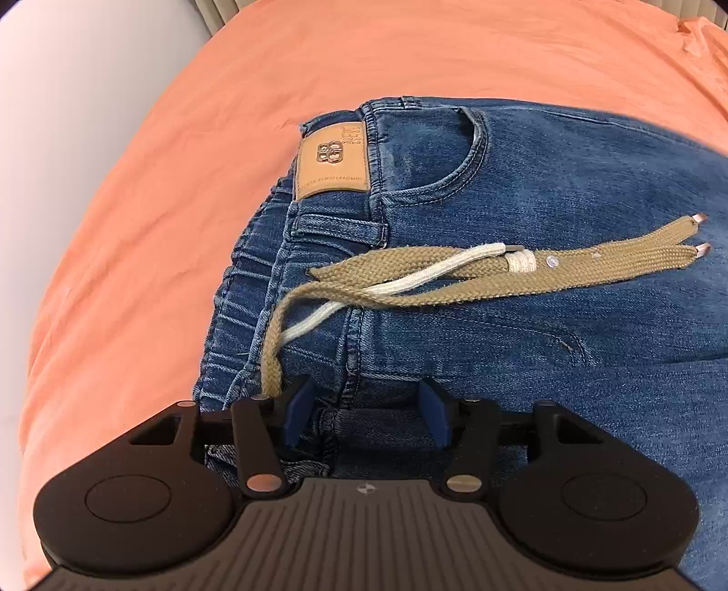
Prompt: How far does the orange bed sheet @ [181, 136] lie from the point of view of this shot (centimetres)?
Response: About 26.0cm from the camera.

Prompt: Which one is closer up, the point at [235, 179] or the point at [436, 292]?
Response: Should be the point at [436, 292].

Prompt: What's the range from the camera to the point at [303, 559] (centimetres)?
Response: About 4.3cm from the camera.

Prompt: How far away from the viewer does the point at [197, 91] sit (centimetres)?
Response: I'd say 30.0cm.

Prompt: From where this photo was taken, how far away is the point at [140, 339] (centimetres)?
Response: Depth: 18.2cm.

Prompt: Which lies at the greater depth: the point at [534, 35] or the point at [593, 160]?
Response: The farther one is the point at [534, 35].

